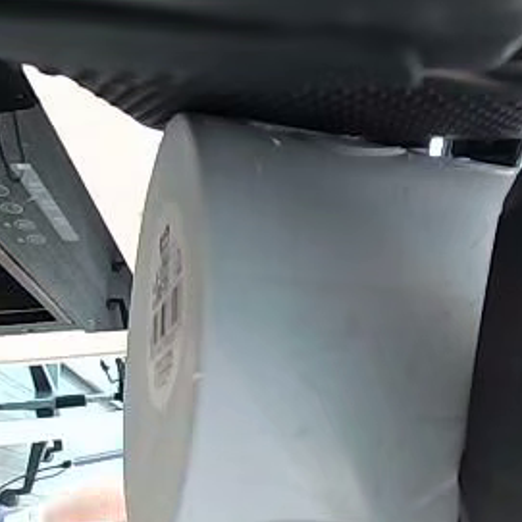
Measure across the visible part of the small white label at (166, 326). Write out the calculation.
Actual span ≈ 2.8 cm
Opposite edges: (164, 405), (170, 205)
Span in pixels = sqrt((170 - 164)^2 + (405 - 205)^2) = 200 px
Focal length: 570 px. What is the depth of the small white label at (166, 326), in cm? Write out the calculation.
Distance from the camera = focal length * actual span / span in pixels = 570 * 2.8 / 200 = 8.0 cm
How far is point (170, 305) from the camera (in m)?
0.079
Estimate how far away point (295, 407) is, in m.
0.071
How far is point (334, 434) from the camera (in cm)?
7.2
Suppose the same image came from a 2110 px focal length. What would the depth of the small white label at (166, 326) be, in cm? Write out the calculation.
Distance from the camera = focal length * actual span / span in pixels = 2110 * 2.8 / 200 = 29.5 cm
